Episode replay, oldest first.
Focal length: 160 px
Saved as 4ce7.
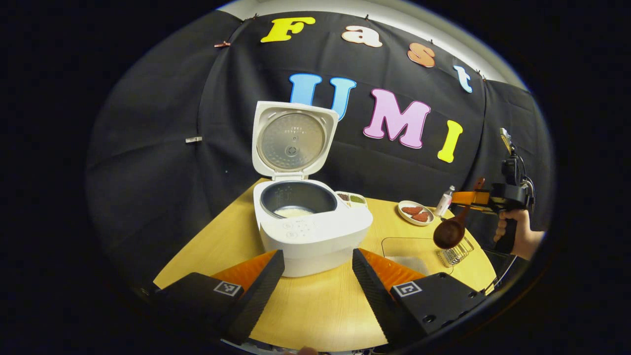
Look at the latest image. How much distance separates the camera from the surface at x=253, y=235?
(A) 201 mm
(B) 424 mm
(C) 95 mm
B
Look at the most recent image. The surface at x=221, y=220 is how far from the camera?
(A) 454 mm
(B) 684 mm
A
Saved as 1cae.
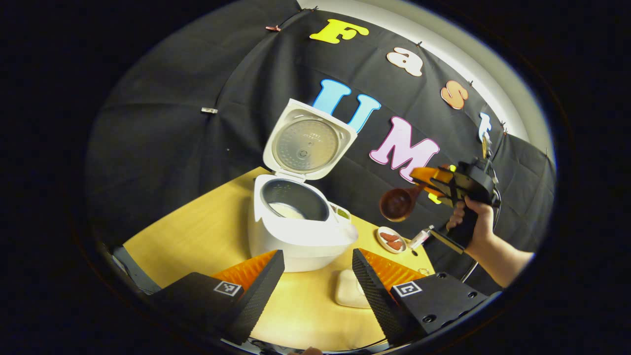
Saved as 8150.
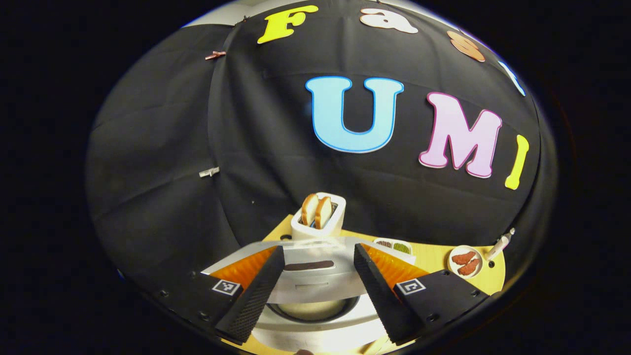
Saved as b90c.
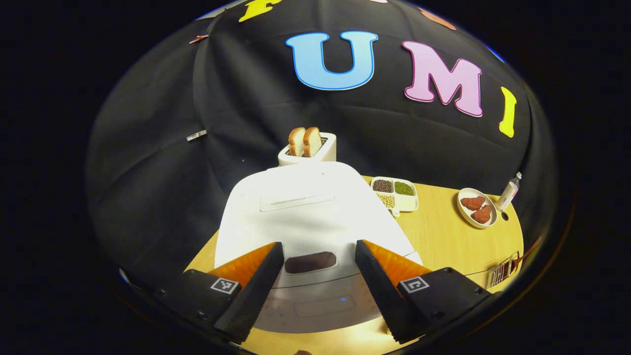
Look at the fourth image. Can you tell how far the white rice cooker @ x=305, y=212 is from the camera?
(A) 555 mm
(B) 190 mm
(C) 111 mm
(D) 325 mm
B
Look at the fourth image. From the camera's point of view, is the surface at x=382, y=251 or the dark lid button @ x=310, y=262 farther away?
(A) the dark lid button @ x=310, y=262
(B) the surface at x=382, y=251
A
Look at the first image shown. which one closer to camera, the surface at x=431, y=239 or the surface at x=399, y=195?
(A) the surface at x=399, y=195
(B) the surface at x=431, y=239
B
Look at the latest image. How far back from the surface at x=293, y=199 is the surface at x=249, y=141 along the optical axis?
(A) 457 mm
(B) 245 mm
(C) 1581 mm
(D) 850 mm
A
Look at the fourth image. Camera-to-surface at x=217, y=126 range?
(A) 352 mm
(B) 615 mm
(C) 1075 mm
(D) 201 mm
B
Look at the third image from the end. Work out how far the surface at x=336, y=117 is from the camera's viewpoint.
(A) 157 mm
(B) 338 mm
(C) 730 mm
C
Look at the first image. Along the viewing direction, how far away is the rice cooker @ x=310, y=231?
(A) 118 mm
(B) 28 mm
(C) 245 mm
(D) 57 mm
C
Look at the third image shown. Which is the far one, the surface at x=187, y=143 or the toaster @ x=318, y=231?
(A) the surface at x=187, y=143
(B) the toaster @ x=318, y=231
A
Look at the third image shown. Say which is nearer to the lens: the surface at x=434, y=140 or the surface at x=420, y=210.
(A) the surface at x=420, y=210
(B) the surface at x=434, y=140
B
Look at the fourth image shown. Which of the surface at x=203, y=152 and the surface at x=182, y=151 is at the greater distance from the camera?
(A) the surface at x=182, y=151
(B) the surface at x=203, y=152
B
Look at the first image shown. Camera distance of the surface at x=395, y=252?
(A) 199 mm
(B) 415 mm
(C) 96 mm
B
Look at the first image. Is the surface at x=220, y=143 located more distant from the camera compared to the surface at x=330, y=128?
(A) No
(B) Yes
B
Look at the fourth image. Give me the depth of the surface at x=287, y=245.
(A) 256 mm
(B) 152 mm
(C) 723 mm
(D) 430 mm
B
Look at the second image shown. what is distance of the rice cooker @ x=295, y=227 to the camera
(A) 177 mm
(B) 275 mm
B
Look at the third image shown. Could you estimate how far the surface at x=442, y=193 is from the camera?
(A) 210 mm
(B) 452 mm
B
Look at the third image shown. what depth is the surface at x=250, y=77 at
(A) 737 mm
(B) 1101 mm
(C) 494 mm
C
